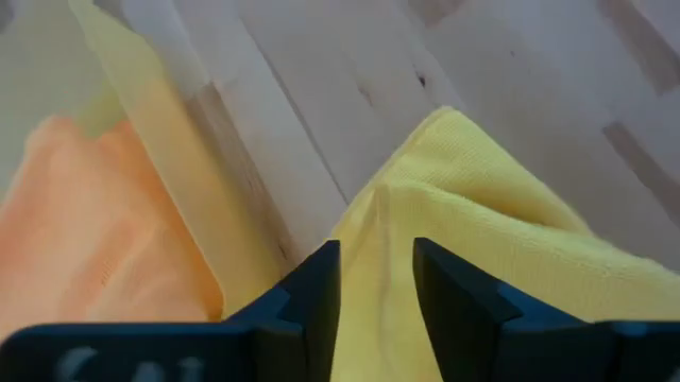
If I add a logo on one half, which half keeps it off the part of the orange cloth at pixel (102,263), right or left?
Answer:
Right.
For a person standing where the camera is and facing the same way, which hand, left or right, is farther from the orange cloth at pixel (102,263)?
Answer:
Right.
